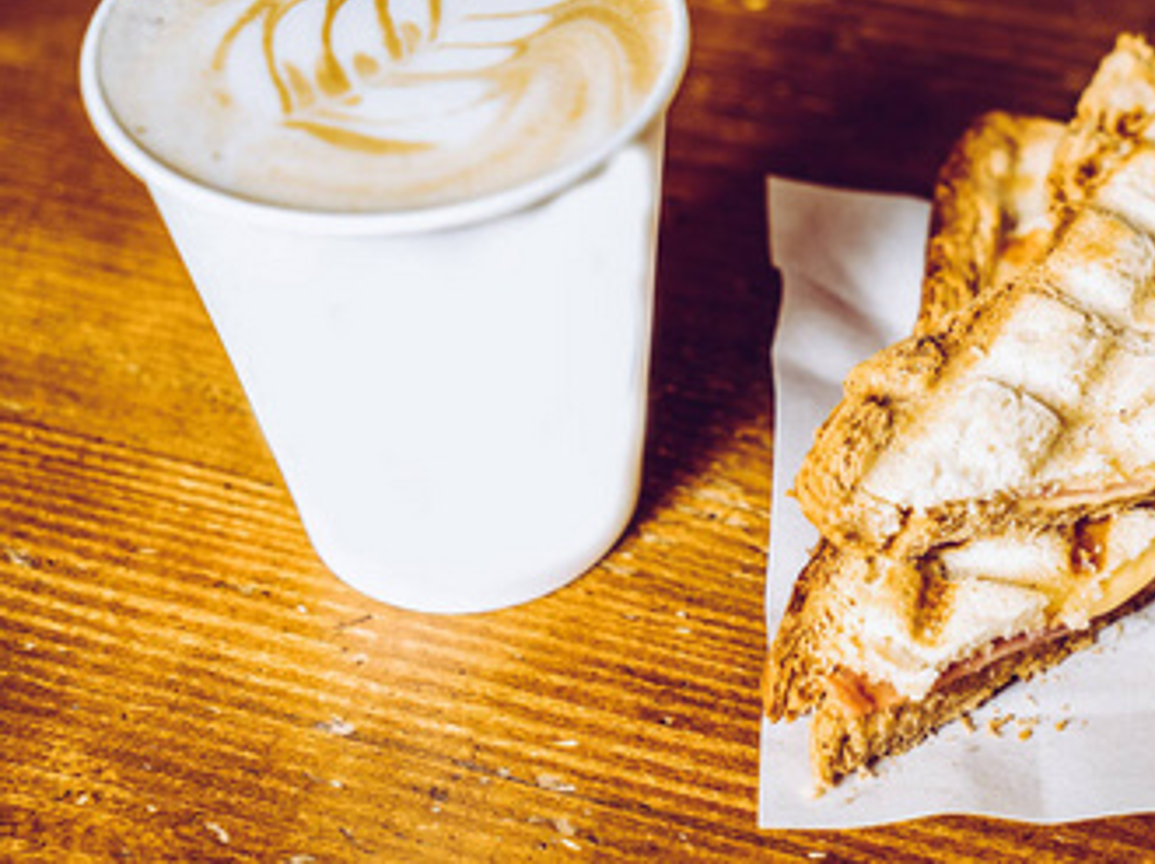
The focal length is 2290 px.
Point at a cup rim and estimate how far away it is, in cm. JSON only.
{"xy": [386, 218], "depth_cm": 30.3}
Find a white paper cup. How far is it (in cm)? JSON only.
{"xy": [439, 348], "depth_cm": 32.8}
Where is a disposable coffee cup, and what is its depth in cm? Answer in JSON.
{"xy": [418, 208], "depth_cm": 31.0}
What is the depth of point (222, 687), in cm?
36.8
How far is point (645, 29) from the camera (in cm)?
34.0
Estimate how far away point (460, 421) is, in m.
0.34
